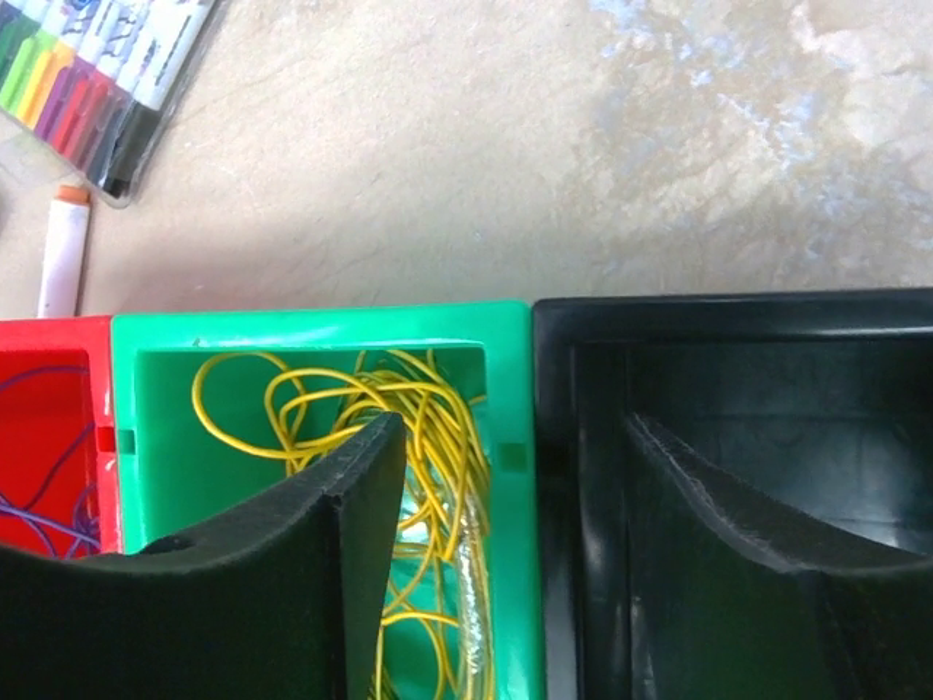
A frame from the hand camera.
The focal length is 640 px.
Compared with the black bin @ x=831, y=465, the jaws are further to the left in the image.
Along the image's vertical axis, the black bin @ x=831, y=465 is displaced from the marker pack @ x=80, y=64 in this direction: down.
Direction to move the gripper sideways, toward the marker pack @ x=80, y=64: left.
